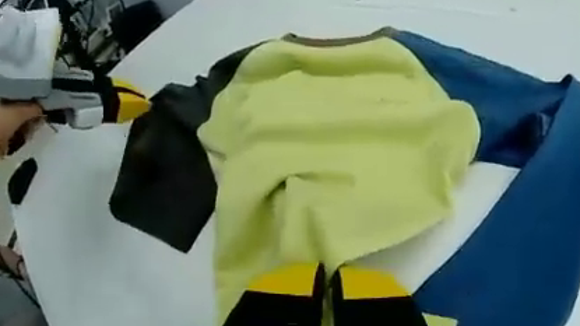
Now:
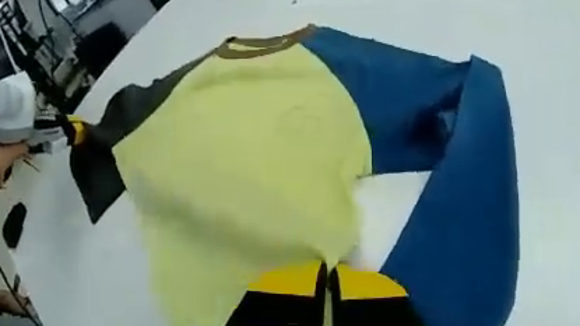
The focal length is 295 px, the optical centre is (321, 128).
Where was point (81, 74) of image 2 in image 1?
[112, 47]
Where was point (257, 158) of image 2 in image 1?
[323, 149]
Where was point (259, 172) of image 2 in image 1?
[325, 164]
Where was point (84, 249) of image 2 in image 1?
[97, 221]
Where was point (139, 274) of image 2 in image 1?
[159, 258]
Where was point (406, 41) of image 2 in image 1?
[474, 54]
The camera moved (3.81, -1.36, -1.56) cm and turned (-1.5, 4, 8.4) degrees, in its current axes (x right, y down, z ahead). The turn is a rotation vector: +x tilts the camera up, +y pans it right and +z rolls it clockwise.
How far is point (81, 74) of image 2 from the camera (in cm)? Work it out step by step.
In image 1: (112, 47)
Lens distortion: too large to triangulate
Depth by eye ≈ 268.5 cm
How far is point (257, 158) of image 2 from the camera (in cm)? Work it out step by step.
In image 1: (323, 149)
Lens distortion: small
With the camera's turn undone = (323, 149) rotated by (1.5, -4, -8.4) degrees = (305, 142)
Shift in x = 305 - 257 = 48 px
Pixels from centre = 305 - 321 = -16 px
Depth = (focal length * move right - pixels from centre * move ahead) / shift = (295 * 3.81 - (-16) * (-1.56)) / 48 = (1123.95 - 24.96) / 48 = 1098.99 / 48 = 22.9 cm
